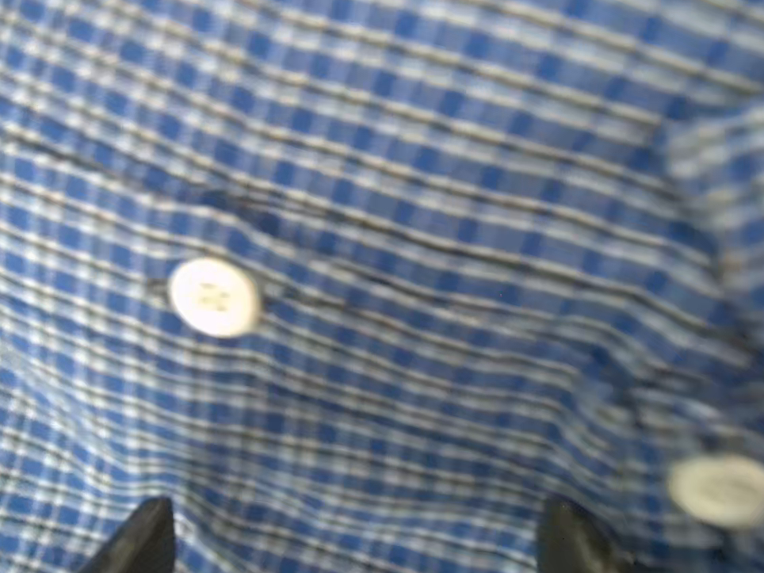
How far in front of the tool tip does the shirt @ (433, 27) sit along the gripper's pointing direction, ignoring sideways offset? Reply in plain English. The shirt @ (433, 27) lies ahead of the gripper tips, along the gripper axis, by 1.1 cm.
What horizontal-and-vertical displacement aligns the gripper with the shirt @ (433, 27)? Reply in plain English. The in-plane displacement between the gripper axis and the shirt @ (433, 27) amounts to 1.0 cm to the right and 7.7 cm up.
